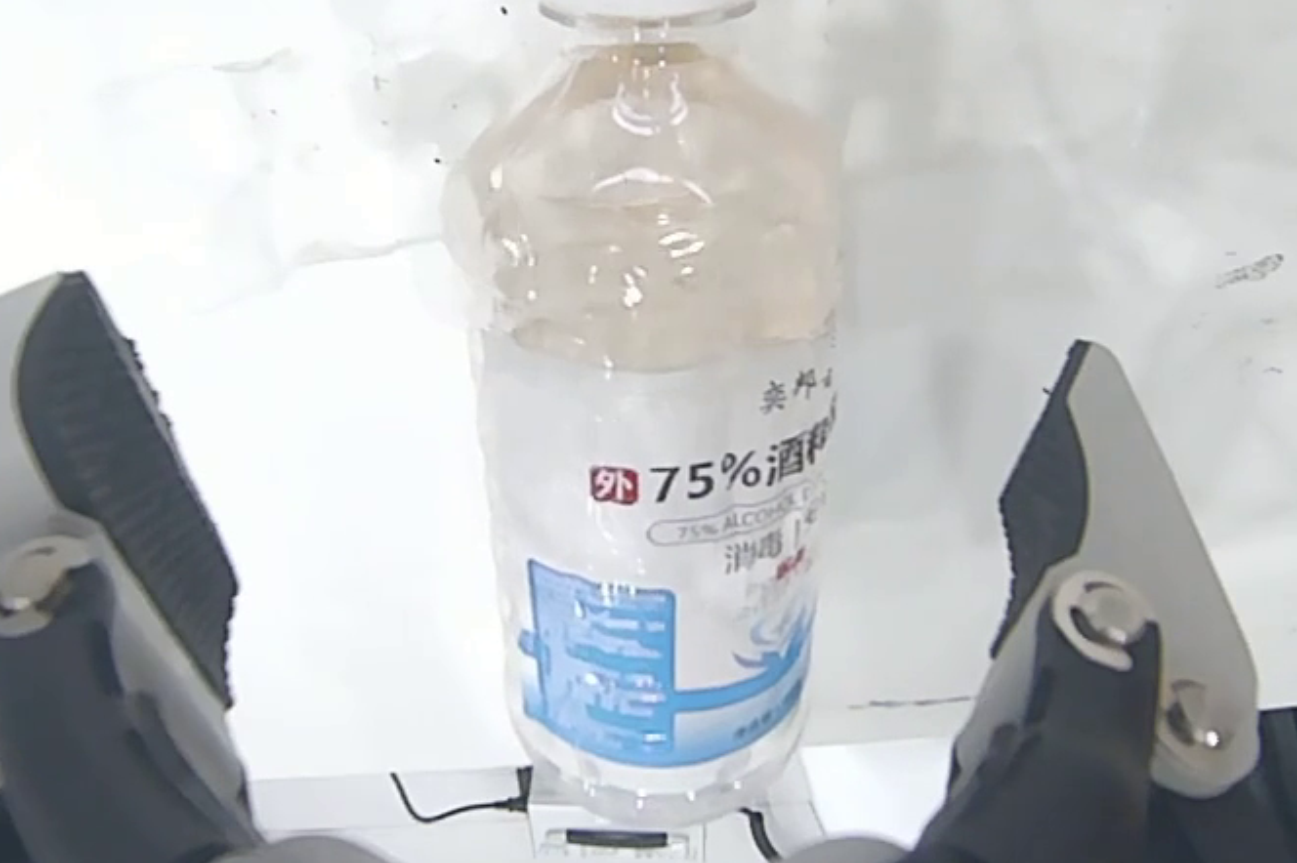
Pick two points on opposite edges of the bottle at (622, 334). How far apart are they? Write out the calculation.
Actual size ≈ 5.5 cm
Edge pixels: (479, 334), (831, 334)
Size in the image = 831 − 479 = 352 px
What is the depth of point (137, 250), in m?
0.20
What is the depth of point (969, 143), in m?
0.18
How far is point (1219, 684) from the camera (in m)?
0.08
